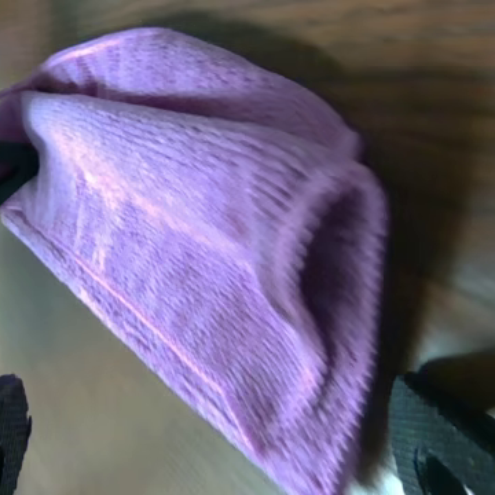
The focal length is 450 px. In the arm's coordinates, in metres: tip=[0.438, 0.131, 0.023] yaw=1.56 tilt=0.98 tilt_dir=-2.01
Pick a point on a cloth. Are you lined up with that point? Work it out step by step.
Cloth: pixel (200, 213)
Where the gripper would land, going straight down: (288, 382)
Gap right in the image: about -0.029 m
Gap up in the image: about 0.042 m
Image right, in the arm's axes = (cos(yaw), sin(yaw)) = (cos(1.56), sin(1.56)) = (0.011, 1.000)
Image up, in the arm's axes = (-sin(yaw), cos(yaw)) = (-1.000, 0.011)
Move = gap right * image right + gap up * image up = -0.029 * (0.011, 1.000) + 0.042 * (-1.000, 0.011) = (-0.042, -0.029) m
Goal = tip + move = (0.438, 0.131) + (-0.042, -0.029) = (0.396, 0.102) m
Length of the move = sqrt((-0.042)^2 + (-0.029)^2) = 0.051 m
Lined up (within 0.02 m)? 0.051 >= 0.02, so no
